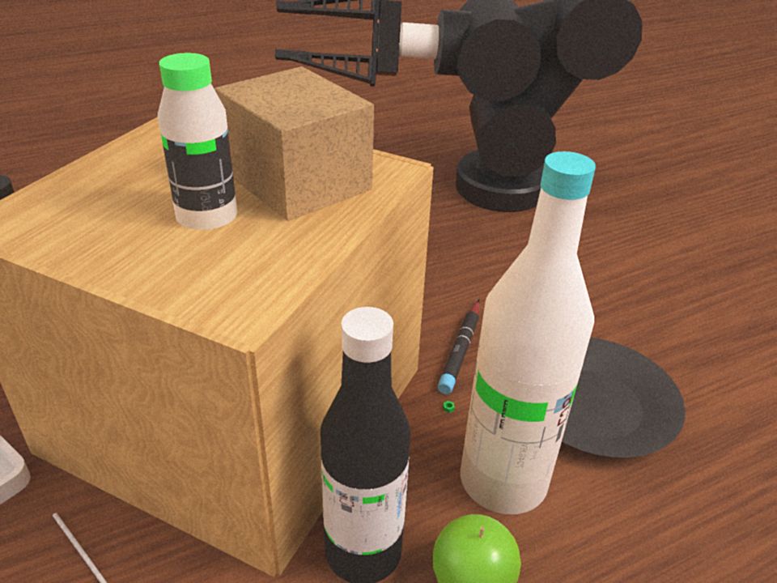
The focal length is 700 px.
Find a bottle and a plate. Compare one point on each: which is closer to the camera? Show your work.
Bottle: at (365, 455), depth: about 43.9 cm
Plate: at (622, 404), depth: about 67.5 cm
Comparison: 43.9 < 67.5
Answer: bottle
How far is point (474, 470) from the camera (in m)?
0.570
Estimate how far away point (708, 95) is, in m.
1.316
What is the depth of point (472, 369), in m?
0.713
